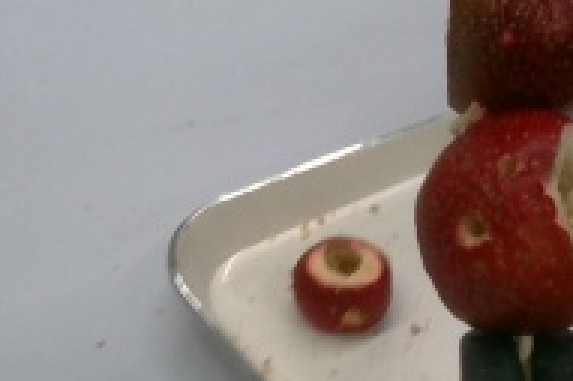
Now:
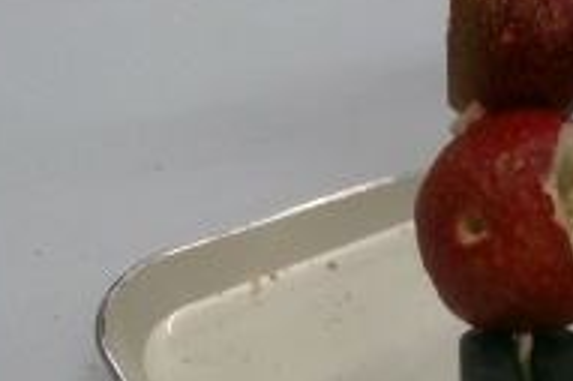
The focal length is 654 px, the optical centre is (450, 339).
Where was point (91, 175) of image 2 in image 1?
[127, 133]
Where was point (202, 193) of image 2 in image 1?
[238, 146]
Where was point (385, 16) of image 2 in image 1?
out of view
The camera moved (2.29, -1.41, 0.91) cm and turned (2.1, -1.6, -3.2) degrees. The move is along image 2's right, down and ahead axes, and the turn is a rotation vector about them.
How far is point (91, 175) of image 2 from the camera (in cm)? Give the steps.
In image 1: (127, 133)
Lens distortion: small
With the camera's turn undone = (127, 133) rotated by (-2.1, 1.6, 3.2) degrees = (164, 145)
Shift in x = 164 - 91 = 73 px
Pixels from centre = 164 - 450 = -286 px
Depth = (focal length * move right - pixels from centre * move ahead) / shift = (654 * 2.29 - (-286) * 0.91) / 73 = (1497.66 - (-260.26)) / 73 = 1757.92 / 73 = 24.1 cm
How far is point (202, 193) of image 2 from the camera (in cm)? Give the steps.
In image 1: (238, 146)
Lens distortion: small
With the camera's turn undone = (238, 146) rotated by (-2.1, 1.6, 3.2) degrees = (270, 163)
Shift in x = 270 - 202 = 68 px
Pixels from centre = 270 - 450 = -180 px
Depth = (focal length * move right - pixels from centre * move ahead) / shift = (654 * 2.29 - (-180) * 0.91) / 68 = (1497.66 - (-163.8)) / 68 = 1661.46 / 68 = 24.4 cm
